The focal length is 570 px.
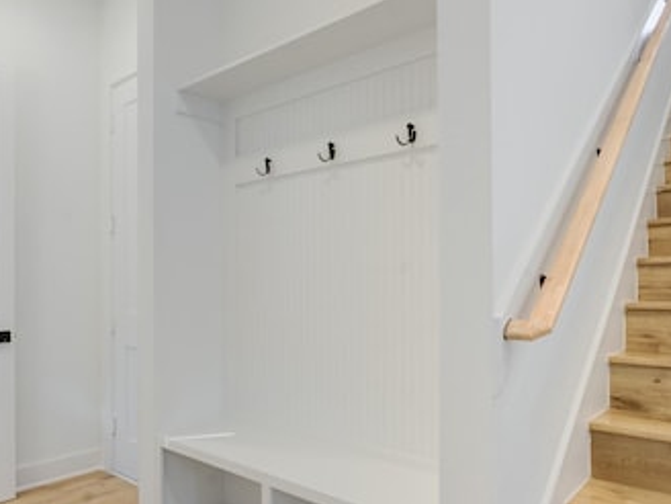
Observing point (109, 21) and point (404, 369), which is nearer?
point (404, 369)

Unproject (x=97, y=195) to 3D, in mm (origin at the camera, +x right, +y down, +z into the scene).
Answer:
(-1530, -352, 3590)

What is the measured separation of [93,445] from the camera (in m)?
3.43

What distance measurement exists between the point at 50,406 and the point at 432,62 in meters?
2.84

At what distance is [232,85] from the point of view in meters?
2.57

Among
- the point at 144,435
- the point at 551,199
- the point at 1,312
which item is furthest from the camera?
the point at 1,312

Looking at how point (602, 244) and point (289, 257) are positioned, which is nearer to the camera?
point (602, 244)

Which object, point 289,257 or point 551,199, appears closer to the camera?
point 551,199

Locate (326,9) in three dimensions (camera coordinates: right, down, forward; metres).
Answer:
(-0.05, -0.99, 2.44)

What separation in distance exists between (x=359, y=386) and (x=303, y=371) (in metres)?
0.30

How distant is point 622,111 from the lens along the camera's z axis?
1971 mm

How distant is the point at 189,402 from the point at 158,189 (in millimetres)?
969

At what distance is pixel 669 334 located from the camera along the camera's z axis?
2071 millimetres

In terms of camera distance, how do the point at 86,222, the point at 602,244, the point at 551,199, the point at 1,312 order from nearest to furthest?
1. the point at 551,199
2. the point at 602,244
3. the point at 1,312
4. the point at 86,222

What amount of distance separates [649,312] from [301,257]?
1.33 metres

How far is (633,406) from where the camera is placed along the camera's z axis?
1937 mm

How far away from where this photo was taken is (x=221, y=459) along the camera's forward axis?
2122mm

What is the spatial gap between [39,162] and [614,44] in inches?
118

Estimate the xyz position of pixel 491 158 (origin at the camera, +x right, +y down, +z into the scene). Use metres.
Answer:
(0.36, -0.21, 1.37)

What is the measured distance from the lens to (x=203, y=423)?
258 cm

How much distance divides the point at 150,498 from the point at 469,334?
176 centimetres

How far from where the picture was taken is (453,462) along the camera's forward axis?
1.38 meters

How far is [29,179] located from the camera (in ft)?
10.7
